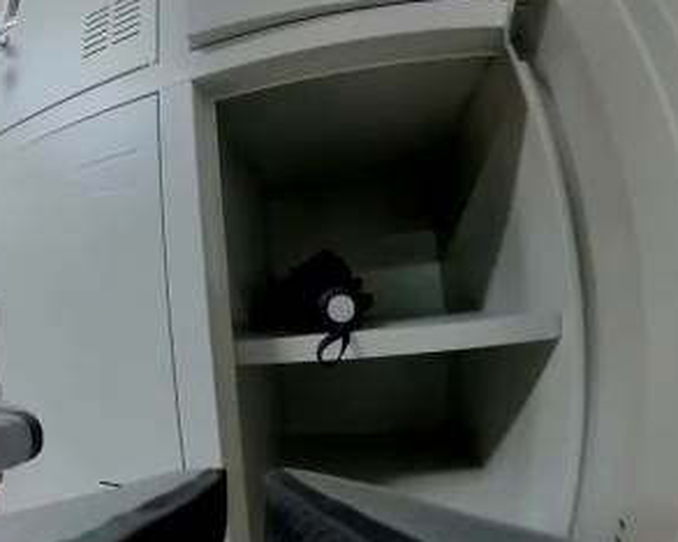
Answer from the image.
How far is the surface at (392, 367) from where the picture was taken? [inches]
Estimated at 24.2 inches.
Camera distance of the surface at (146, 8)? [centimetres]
Roughly 25.3 centimetres from the viewpoint.
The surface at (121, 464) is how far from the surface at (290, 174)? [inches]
~18.9 inches
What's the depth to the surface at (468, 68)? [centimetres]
About 34.3 centimetres from the camera.
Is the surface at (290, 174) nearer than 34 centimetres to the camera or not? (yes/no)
No.
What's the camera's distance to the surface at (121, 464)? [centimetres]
Looks like 21.4 centimetres.
